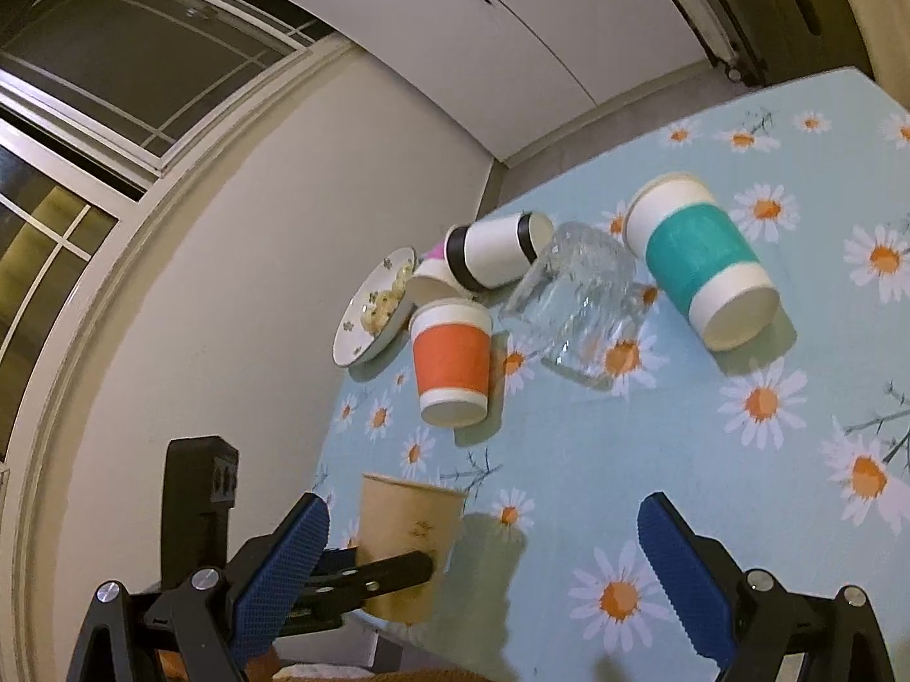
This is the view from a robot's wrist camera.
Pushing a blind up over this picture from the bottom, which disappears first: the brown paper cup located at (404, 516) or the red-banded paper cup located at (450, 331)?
the brown paper cup
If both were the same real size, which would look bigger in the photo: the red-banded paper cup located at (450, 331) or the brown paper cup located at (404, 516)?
the brown paper cup
